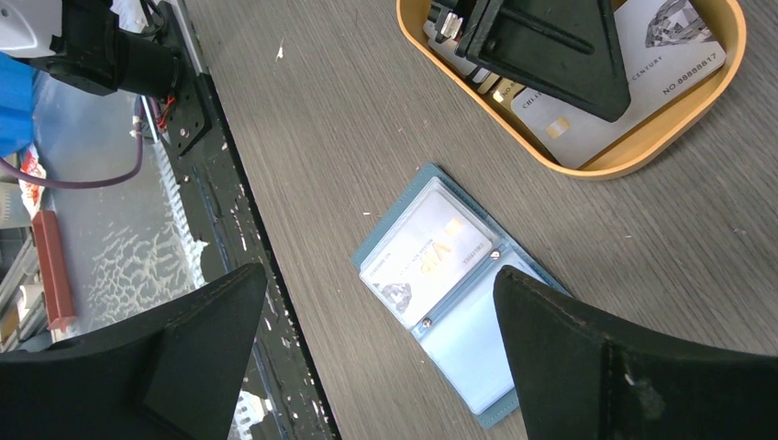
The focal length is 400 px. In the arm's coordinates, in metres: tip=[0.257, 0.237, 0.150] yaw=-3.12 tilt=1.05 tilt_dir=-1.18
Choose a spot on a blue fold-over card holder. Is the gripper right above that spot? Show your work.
Blue fold-over card holder: pixel (436, 249)
Where the gripper would land: (484, 264)
Gap right in the picture ≈ -0.032 m
Gap up in the picture ≈ 0.009 m
Picture right, in the arm's axes = (cos(yaw), sin(yaw)) = (cos(-3.12), sin(-3.12)) = (-1.000, -0.022)
Picture up, in the arm's axes = (-sin(yaw), cos(yaw)) = (0.022, -1.000)
Move = gap right × picture right + gap up × picture up = -0.032 × (-1.000, -0.022) + 0.009 × (0.022, -1.000) = (0.032, -0.008) m
Target = tip + move = (0.257, 0.237) + (0.032, -0.008) = (0.289, 0.229) m
Length of the move = √(0.032² + (-0.008)²) = 0.033 m
Lined up (within 0.02 m)? 0.033 ≥ 0.02, so no
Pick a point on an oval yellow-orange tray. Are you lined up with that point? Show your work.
Oval yellow-orange tray: pixel (639, 147)
Where the gripper would land: (484, 264)
Gap right in the picture ≈ 0.088 m
Gap up in the picture ≈ 0.066 m
Picture right, in the arm's axes = (cos(yaw), sin(yaw)) = (cos(-3.12), sin(-3.12)) = (-1.000, -0.022)
Picture up, in the arm's axes = (-sin(yaw), cos(yaw)) = (0.022, -1.000)
Move = gap right × picture right + gap up × picture up = 0.088 × (-1.000, -0.022) + 0.066 × (0.022, -1.000) = (-0.087, -0.068) m
Target = tip + move = (0.257, 0.237) + (-0.087, -0.068) = (0.170, 0.169) m
Length of the move = √((-0.087)² + (-0.068)²) = 0.110 m
Lined up (within 0.02 m)? 0.110 ≥ 0.02, so no
